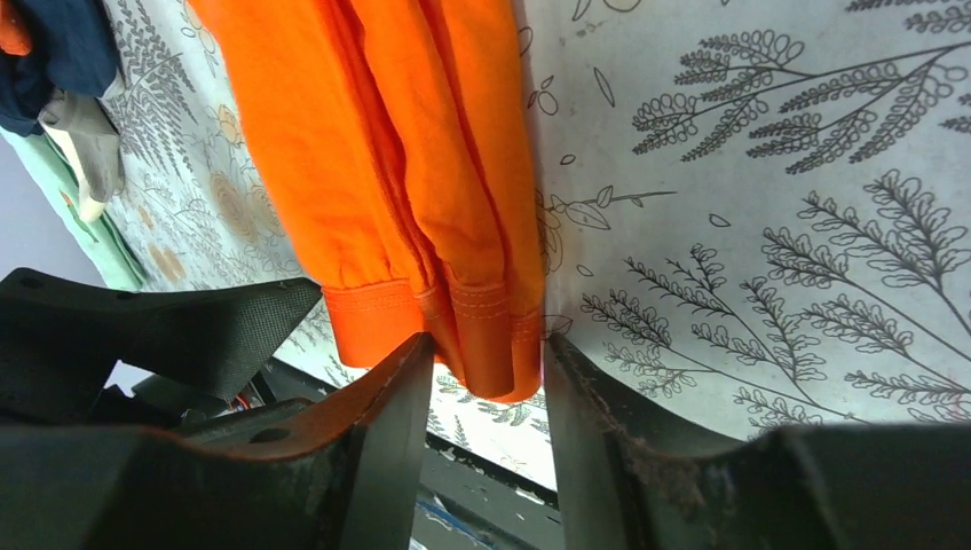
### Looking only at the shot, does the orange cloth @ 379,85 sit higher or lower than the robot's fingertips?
Higher.

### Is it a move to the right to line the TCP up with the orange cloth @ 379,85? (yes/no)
No.

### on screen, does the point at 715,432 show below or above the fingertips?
Below.

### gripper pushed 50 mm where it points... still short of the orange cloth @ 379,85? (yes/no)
No.

